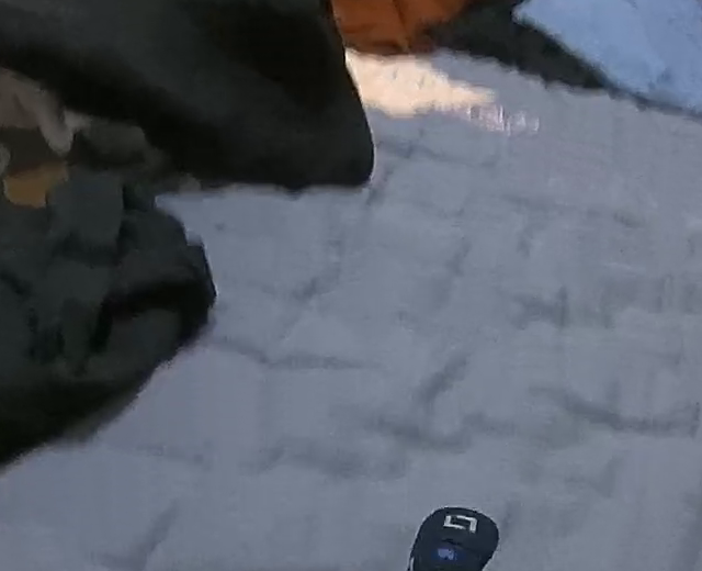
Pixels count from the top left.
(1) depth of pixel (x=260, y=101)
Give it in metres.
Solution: I'd say 0.484 metres.
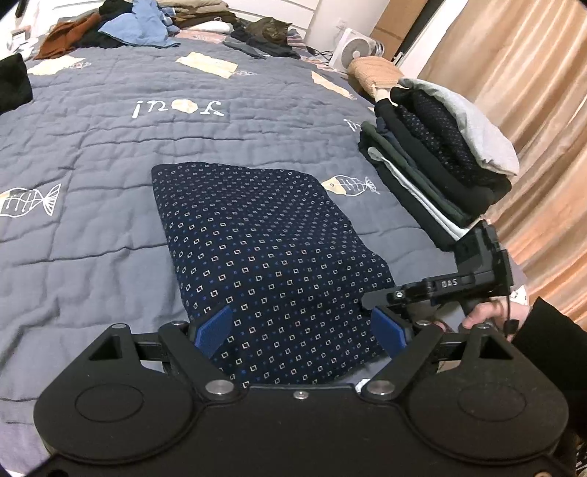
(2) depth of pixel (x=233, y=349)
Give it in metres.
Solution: I'd say 0.191 metres.
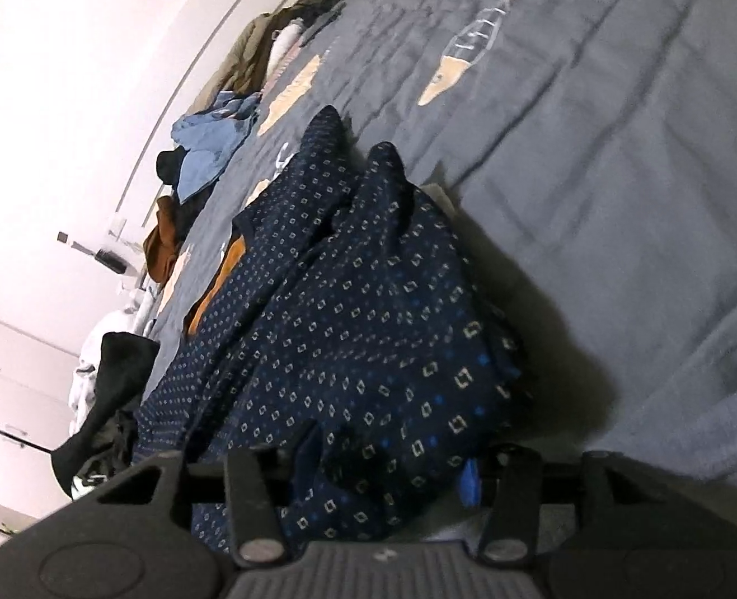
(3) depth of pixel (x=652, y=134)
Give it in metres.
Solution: I'd say 0.118 metres.
